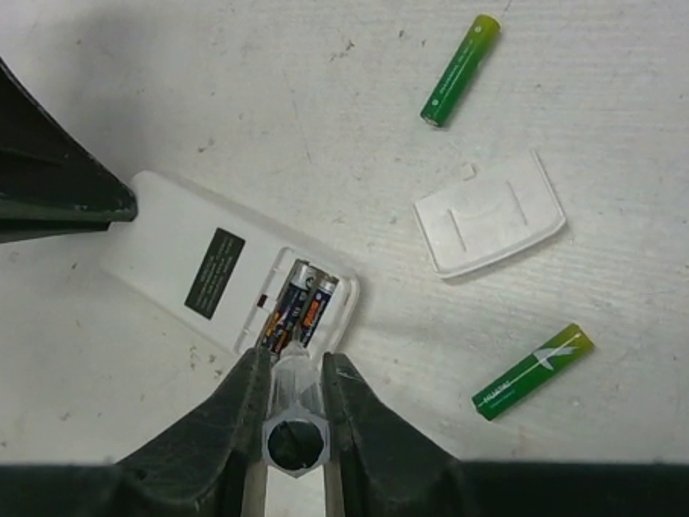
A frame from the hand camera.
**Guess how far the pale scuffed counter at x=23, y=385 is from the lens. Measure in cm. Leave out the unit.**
31.5

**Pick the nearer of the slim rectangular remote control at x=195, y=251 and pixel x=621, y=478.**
pixel x=621, y=478

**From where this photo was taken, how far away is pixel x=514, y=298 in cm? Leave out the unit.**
21.4

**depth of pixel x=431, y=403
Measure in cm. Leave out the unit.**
22.0

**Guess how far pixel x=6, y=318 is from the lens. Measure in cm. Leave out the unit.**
33.1

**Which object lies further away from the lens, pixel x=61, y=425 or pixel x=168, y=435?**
pixel x=61, y=425

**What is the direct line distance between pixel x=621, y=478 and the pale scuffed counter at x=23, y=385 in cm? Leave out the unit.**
34.5

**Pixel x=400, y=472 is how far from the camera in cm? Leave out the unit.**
7.5

